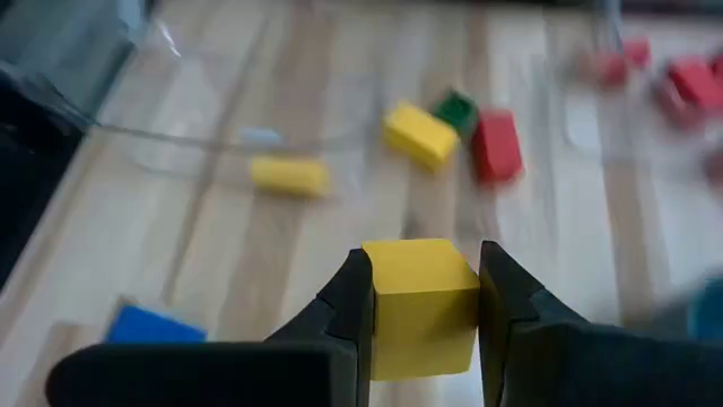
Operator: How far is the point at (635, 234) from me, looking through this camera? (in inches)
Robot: ~12.0 inches
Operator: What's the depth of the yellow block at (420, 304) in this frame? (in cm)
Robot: ~9.3 centimeters
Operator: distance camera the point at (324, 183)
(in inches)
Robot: ~13.1 inches
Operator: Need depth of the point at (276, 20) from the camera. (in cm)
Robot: ~42.5 centimeters
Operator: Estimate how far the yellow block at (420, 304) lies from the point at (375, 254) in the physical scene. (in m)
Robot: ~0.020 meters
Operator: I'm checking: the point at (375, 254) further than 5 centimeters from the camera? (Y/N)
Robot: Y
